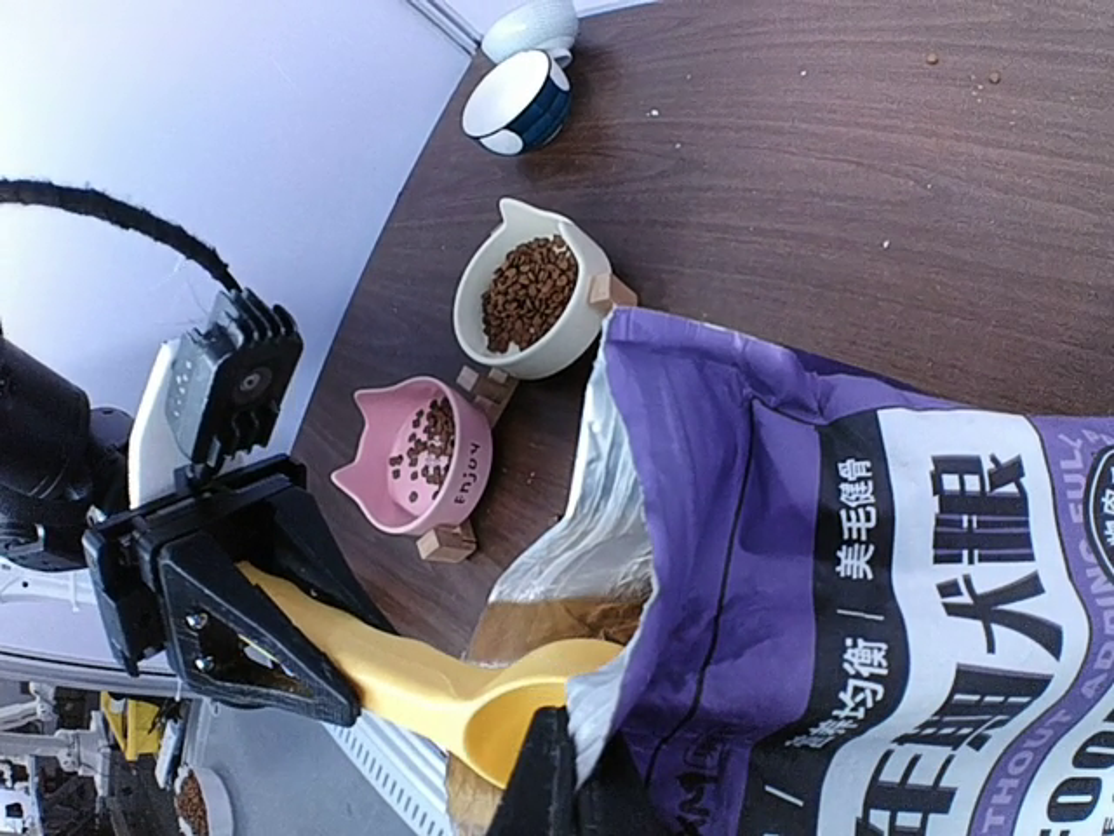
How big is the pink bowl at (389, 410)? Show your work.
True span ≈ 12.9 cm
Edges: (393, 534), (437, 380)
Span in pixels = √((437 - 393)² + (534 - 380)²) = 160 px
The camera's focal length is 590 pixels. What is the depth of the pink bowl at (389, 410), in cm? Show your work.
Depth = focal length · true span / span in pixels = 590 · 12.9 / 160 = 47.6 cm
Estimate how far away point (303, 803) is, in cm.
49.3
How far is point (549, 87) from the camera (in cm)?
48.9
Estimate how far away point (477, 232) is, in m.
0.573
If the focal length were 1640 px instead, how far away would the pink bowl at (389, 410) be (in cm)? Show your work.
Depth = focal length · true span / span in pixels = 1640 · 12.9 / 160 = 132.2 cm
